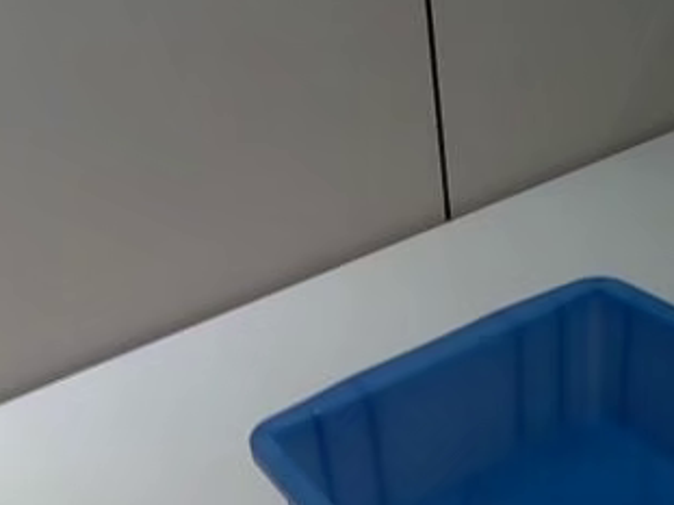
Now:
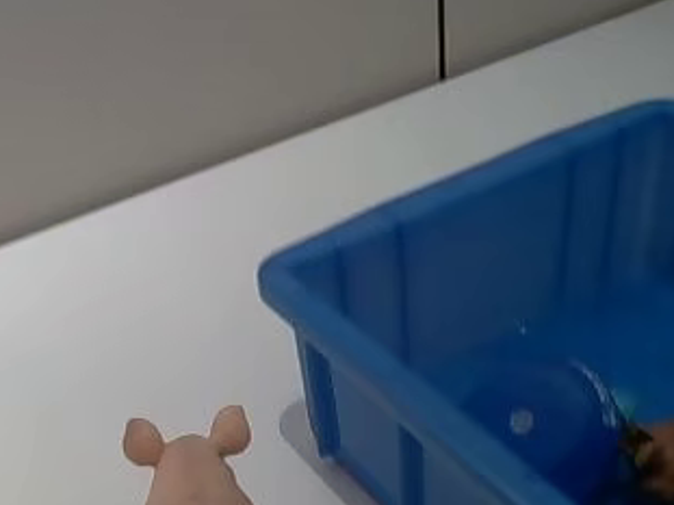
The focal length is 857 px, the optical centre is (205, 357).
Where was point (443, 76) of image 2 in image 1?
[448, 216]
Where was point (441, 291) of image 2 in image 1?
[408, 444]
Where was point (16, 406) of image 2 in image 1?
out of view
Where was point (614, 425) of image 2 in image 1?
out of view
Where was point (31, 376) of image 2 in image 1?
[76, 504]
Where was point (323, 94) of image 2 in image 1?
[339, 238]
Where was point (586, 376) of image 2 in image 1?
out of view
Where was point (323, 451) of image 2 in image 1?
out of view
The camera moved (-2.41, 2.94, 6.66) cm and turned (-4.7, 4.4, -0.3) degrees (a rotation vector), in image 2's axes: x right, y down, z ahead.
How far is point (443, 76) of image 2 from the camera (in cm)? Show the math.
Match in image 1: (448, 216)
Lens distortion: small
With the camera's turn undone = (448, 216) rotated by (4.7, -4.4, 0.3) degrees = (383, 147)
Shift in y = 147 − 76 = 71 px
Pixels from centre = 147 − 357 = -210 px
Depth = (focal length × move down − pixels from centre × move ahead) / shift = (857 × 2.94 − (-210) × 6.66) / 71 = (2519.58 − (-1398.6)) / 71 = 3918.18 / 71 = 55.2 cm
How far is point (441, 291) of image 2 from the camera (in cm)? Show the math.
Match in image 1: (408, 444)
Lens distortion: small
With the camera's turn undone = (408, 444) rotated by (4.7, -4.4, 0.3) degrees = (338, 373)
Shift in x = 338 − 441 = -103 px
Pixels from centre = 338 − 205 = 133 px
Depth = (focal length × move right − pixels from centre × move ahead) / shift = (857 × (-2.41) − 133 × 6.66) / (-103) = (-2065.37 − 885.78) / (-103) = -2951.15 / (-103) = 28.7 cm
